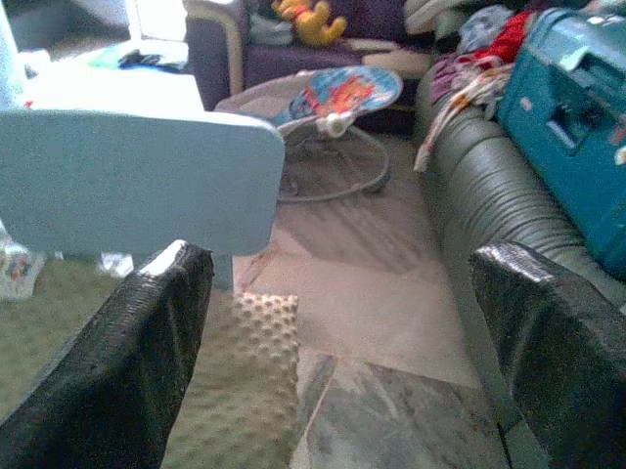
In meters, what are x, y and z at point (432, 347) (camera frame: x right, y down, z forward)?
(0.303, 0.294, 1.023)

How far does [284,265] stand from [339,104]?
65.9cm

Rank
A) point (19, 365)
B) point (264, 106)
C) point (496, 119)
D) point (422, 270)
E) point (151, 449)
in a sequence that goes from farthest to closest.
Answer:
point (264, 106), point (422, 270), point (496, 119), point (19, 365), point (151, 449)

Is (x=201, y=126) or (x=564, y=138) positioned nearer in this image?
(x=201, y=126)

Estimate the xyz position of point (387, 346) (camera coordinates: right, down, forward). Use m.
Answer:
(0.187, 0.290, 1.017)

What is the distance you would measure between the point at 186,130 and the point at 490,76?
95.1 centimetres

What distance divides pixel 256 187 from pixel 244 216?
47mm

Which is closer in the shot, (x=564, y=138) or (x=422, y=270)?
(x=564, y=138)

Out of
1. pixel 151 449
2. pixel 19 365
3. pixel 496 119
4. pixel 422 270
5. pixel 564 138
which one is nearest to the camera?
pixel 151 449

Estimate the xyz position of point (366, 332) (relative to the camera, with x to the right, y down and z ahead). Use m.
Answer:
(0.136, 0.262, 1.042)

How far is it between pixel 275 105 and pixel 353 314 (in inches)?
34.21

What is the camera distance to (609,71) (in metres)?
0.649

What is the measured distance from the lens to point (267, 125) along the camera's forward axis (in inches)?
19.29

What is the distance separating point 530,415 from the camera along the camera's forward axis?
0.266ft

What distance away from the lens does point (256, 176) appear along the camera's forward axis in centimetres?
50.8

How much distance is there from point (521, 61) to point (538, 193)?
350 millimetres

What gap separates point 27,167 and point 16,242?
0.120 meters

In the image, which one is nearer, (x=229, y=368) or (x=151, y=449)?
(x=151, y=449)

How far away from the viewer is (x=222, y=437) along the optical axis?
434mm

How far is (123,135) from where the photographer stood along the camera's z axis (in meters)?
0.467

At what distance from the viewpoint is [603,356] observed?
61 millimetres

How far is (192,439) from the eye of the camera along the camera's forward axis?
1.410 feet

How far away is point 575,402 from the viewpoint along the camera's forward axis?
0.222 feet
